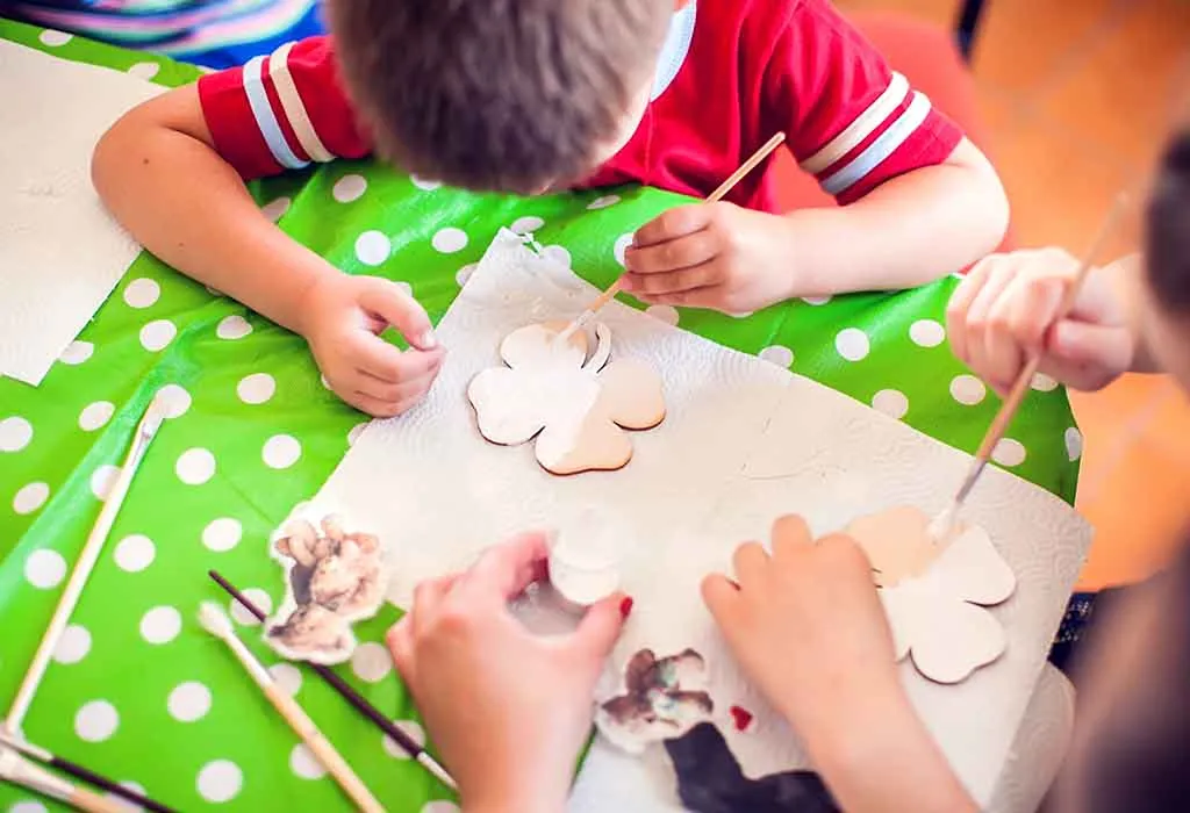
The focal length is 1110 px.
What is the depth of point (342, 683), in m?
0.517
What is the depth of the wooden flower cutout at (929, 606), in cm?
53.8
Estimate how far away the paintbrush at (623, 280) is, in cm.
62.1
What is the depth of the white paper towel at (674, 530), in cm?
57.2
